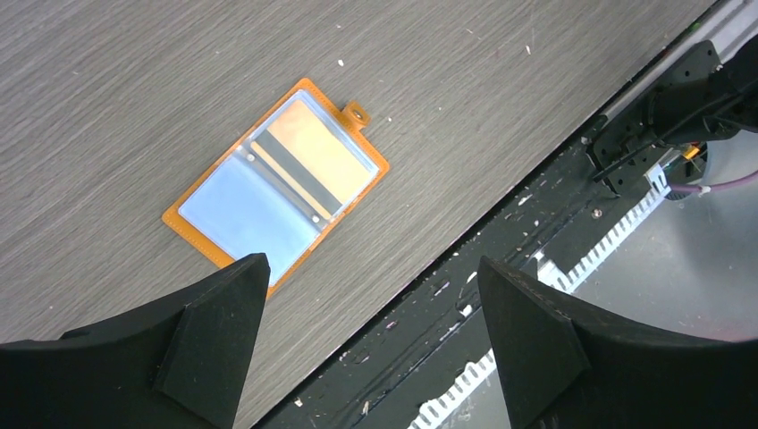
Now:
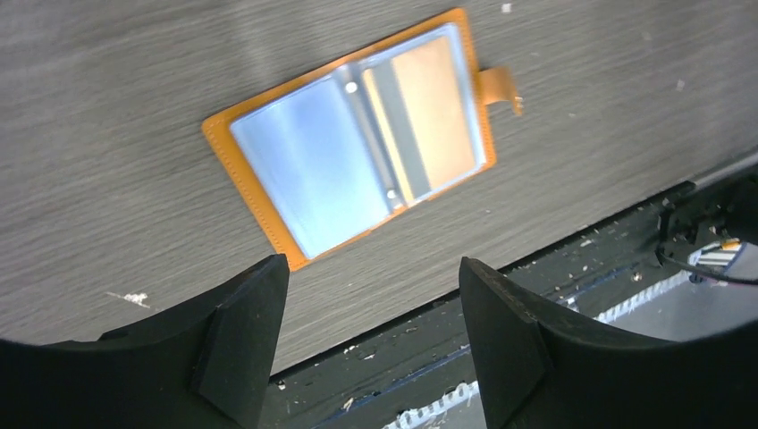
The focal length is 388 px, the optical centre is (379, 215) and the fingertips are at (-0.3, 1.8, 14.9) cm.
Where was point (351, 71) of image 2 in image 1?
[245, 147]
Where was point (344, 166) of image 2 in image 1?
[267, 211]
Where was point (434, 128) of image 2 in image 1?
[323, 161]
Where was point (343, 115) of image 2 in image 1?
[252, 177]
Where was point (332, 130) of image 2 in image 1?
[247, 190]
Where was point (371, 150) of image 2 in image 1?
[284, 193]
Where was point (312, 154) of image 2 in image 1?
[240, 210]
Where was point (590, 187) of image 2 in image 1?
[495, 154]
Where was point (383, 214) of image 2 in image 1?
[314, 236]
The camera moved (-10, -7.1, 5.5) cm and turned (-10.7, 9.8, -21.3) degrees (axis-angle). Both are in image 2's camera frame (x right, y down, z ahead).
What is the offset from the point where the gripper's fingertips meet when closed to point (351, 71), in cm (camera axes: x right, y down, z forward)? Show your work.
Same point in image 1: (245, 147)
Lens distortion: small
Corrected for the turn = (245, 147) rotated by (10.7, -9.8, 21.3) degrees = (209, -3)
Parallax in x = 209 - 351 = -142 px
Pixels from centre = 209 - 379 = -170 px
Depth = (focal length · move right - pixels from centre · move ahead) / parallax = (388 · (-10) - (-170) · 5.5) / (-142) = (-3880 - (-935)) / (-142) = -2945 / (-142) = 20.7 cm
Right of the camera = (x - centre x) · depth / focal length = (351 - 379) · 20.7 / 388 = -1.5 cm
Down from the camera = (y - centre y) · depth / focal length = (71 - 215) · 20.7 / 388 = -7.7 cm
From the fingertips = (right, down, depth) - fingertips = (-1.5, -7.7, 20.7) - (-0.3, 1.8, 14.9) = (-1.2, -9.5, 5.8) cm
Between the fingers? no
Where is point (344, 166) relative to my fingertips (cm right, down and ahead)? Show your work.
Same point in image 1: (267, 211)
Lens distortion: small
Corrected for the turn = (267, 211) rotated by (10.7, -9.8, 21.3) degrees = (212, 78)
Parallax in x = 212 - 344 = -132 px
Pixels from centre = 212 - 379 = -167 px
Depth = (focal length · move right - pixels from centre · move ahead) / parallax = (388 · (-10) - (-167) · 5.5) / (-132) = (-3880 - (-918.5)) / (-132) = -2961.5 / (-132) = 22.4 cm
Right of the camera = (x - centre x) · depth / focal length = (344 - 379) · 22.4 / 388 = -2.0 cm
Down from the camera = (y - centre y) · depth / focal length = (166 - 215) · 22.4 / 388 = -2.8 cm
From the fingertips = (right, down, depth) - fingertips = (-2.0, -2.8, 22.4) - (-0.3, 1.8, 14.9) = (-1.7, -4.6, 7.5) cm
Between the fingers? no
